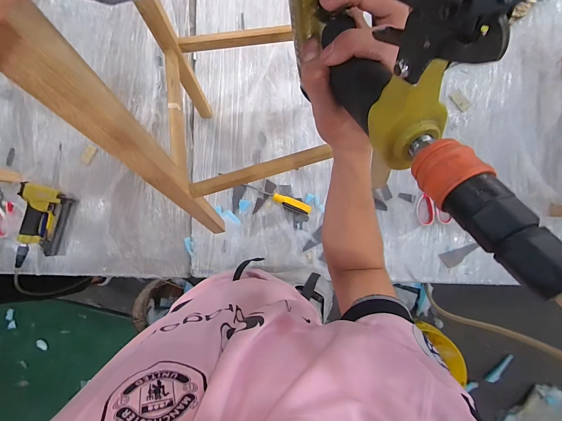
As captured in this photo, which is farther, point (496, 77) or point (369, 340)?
point (496, 77)

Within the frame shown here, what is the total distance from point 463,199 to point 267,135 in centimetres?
75.0

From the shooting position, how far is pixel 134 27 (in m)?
0.872

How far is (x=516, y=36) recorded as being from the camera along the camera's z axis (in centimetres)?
80.3

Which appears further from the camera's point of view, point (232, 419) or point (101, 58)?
point (101, 58)

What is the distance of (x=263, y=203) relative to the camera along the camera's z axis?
841mm

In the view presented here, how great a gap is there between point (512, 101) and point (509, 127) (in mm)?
77

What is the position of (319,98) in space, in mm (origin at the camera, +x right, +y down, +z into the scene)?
(30, -85, 220)

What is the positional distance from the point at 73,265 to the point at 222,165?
538mm

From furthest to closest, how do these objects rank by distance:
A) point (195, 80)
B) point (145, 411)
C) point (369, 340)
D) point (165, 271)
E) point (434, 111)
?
point (165, 271) > point (195, 80) > point (369, 340) > point (145, 411) > point (434, 111)

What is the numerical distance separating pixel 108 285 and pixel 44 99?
1483 millimetres

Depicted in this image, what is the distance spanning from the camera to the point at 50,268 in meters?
0.885

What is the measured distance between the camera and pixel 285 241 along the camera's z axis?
0.842 meters

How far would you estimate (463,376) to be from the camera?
42.33 inches

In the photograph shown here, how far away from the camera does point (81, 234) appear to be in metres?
0.875

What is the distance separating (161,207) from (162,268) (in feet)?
0.591

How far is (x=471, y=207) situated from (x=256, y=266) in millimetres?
759

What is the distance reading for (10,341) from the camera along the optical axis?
58.95 inches

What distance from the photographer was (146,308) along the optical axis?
1181 mm

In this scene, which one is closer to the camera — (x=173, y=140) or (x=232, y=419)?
(x=232, y=419)

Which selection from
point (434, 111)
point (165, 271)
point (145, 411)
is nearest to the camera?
point (434, 111)

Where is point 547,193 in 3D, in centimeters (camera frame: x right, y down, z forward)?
(72.9, -4.6, 77.3)

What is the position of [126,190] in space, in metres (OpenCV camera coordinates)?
(-0.454, -0.060, 0.864)
